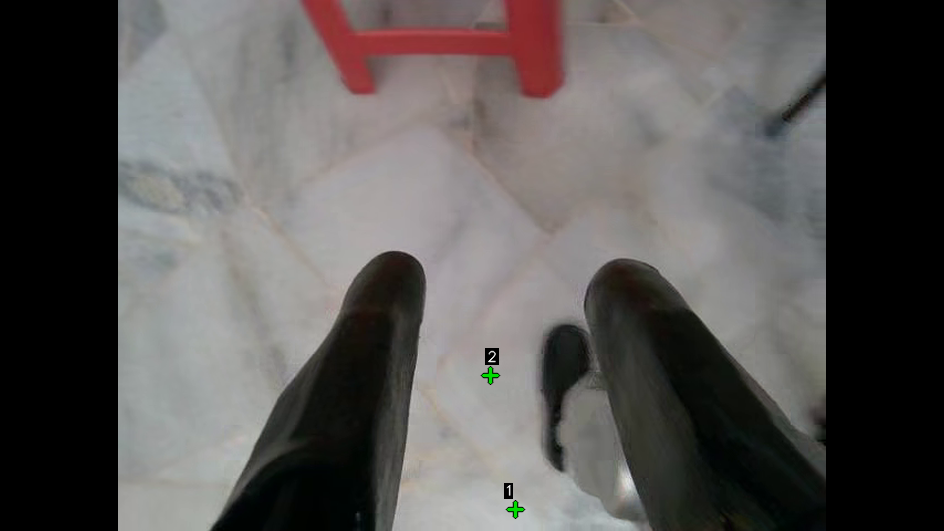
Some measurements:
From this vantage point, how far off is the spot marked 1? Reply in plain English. The spot marked 1 sits about 0.629 m away.
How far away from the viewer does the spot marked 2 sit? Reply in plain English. Close to 0.646 m.
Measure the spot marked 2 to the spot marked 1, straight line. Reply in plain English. approx 0.190 m
